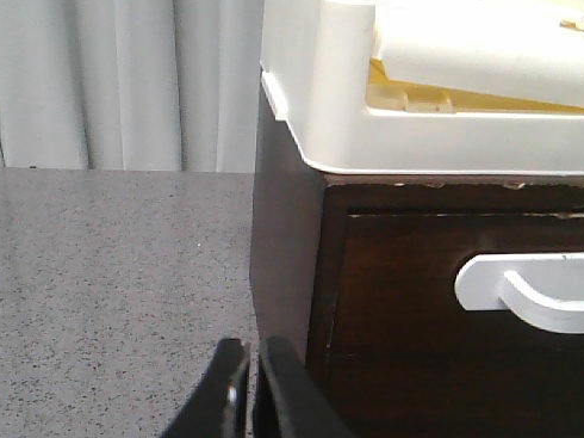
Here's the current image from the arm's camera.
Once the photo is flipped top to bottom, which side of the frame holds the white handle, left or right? right
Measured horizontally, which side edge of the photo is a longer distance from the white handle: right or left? left
